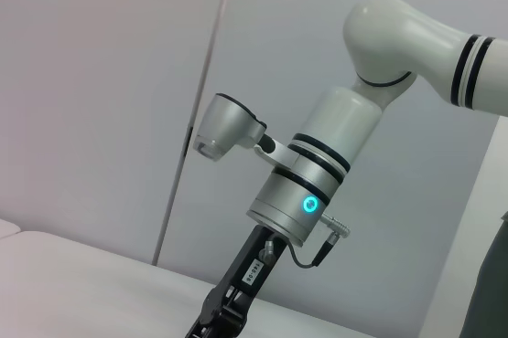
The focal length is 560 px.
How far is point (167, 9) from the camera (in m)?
0.723
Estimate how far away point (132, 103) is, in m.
0.748
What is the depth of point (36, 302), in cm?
56.8
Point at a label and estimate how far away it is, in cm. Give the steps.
Pixel: (256, 266)
Edge pixels: (246, 282), (259, 261)
Apparent size = √((259 - 246)² + (282 - 261)²) = 25 px
Real size ≈ 2.0 cm
Depth = focal length · real size / apparent size = 560 · 2.0 / 25 = 44.8 cm
